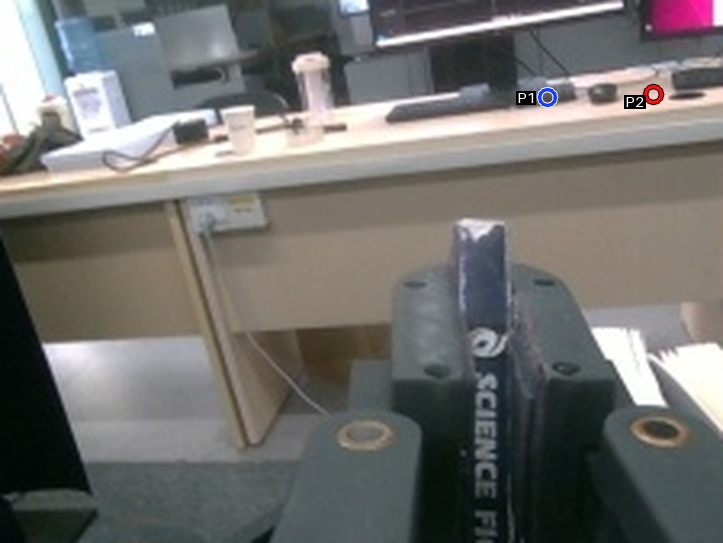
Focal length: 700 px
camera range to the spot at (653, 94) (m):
1.4
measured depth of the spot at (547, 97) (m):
1.6
